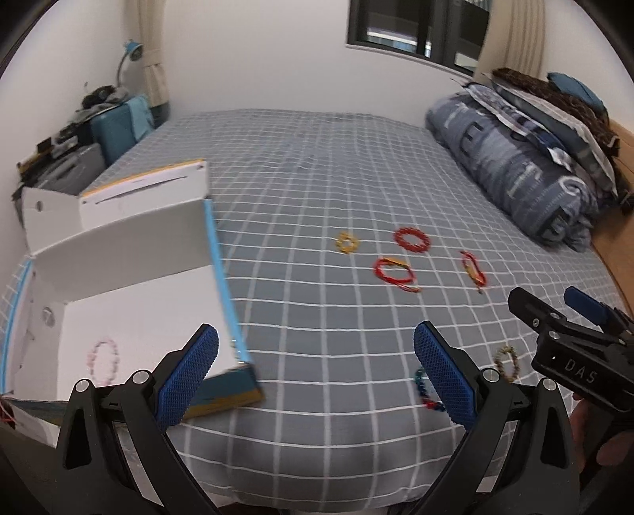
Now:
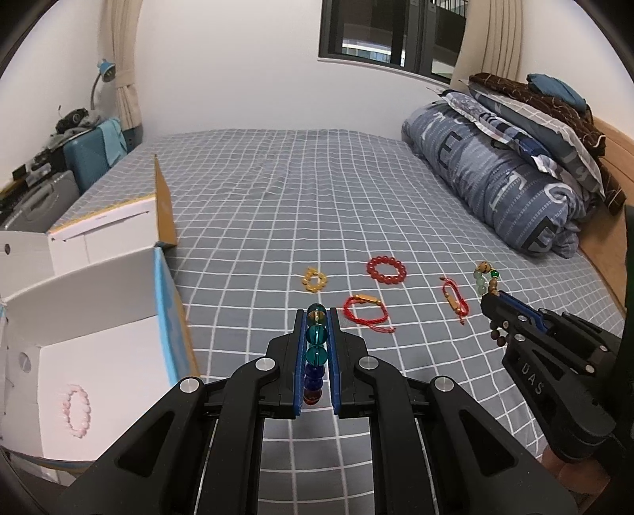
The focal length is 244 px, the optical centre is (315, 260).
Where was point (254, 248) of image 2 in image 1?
[289, 214]
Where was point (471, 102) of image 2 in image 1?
[493, 95]
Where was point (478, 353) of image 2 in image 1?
[494, 321]
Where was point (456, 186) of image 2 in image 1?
[476, 173]
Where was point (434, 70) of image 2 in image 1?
[458, 62]
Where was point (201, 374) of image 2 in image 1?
[240, 322]
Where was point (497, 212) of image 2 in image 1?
[514, 200]
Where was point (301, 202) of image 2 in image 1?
[332, 177]
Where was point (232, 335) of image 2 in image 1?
[272, 286]
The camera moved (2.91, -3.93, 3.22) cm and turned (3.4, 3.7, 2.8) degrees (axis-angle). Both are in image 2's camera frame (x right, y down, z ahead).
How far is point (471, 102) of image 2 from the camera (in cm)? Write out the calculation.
In image 1: (493, 95)
Lens distortion: too large to triangulate
Estimated depth: about 62.3 cm
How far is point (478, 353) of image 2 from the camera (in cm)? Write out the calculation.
In image 1: (494, 321)
Lens distortion: too large to triangulate
Estimated depth: about 29.3 cm
